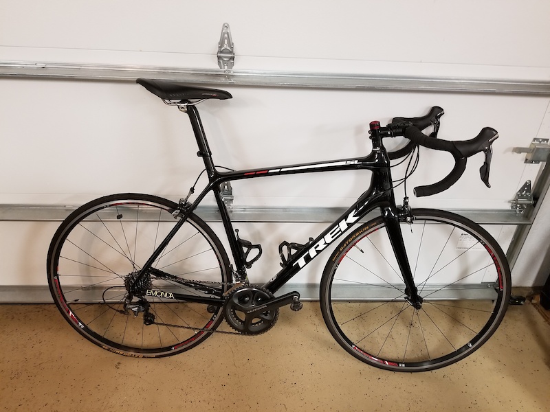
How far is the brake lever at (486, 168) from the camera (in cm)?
111.7
